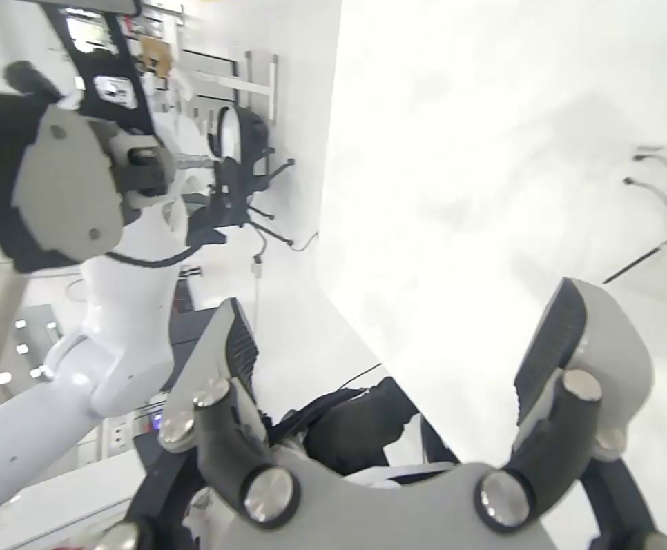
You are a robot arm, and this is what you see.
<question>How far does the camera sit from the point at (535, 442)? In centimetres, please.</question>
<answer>5.8</answer>
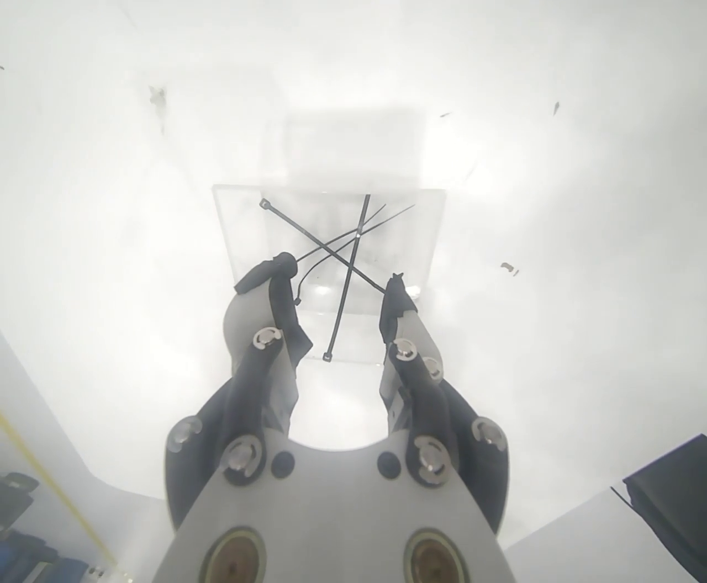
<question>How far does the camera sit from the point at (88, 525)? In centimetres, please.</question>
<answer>261.6</answer>
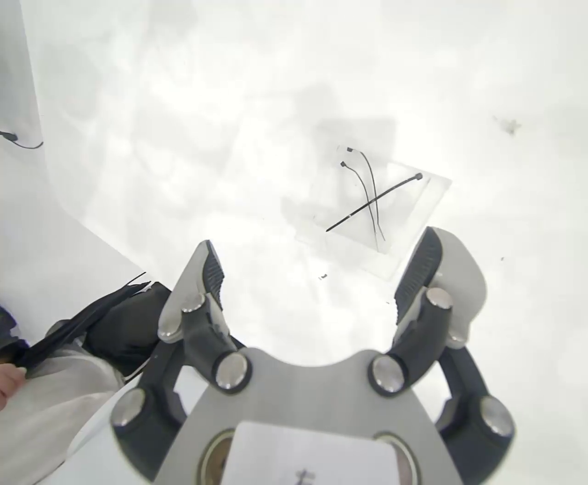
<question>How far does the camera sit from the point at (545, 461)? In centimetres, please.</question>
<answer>23.4</answer>
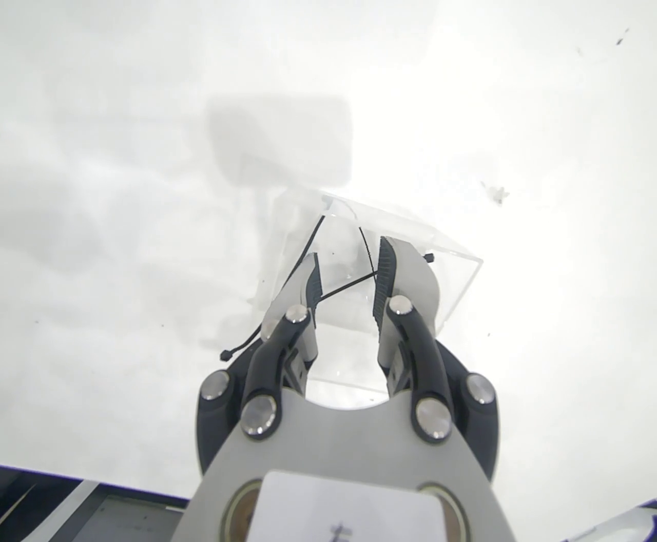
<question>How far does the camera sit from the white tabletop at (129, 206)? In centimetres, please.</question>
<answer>12.4</answer>
